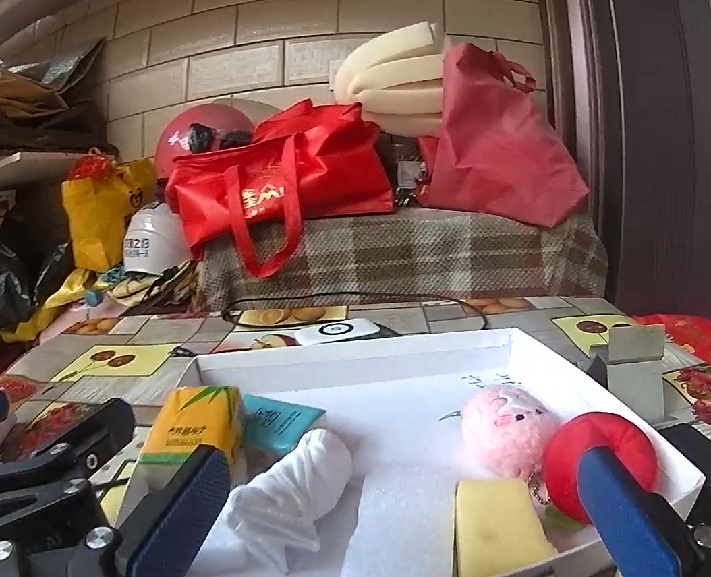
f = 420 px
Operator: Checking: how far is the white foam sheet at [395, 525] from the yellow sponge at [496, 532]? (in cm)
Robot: 5.0
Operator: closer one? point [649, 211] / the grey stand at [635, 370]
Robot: grey stand at [635, 370]
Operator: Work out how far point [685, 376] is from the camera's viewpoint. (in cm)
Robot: 30.3
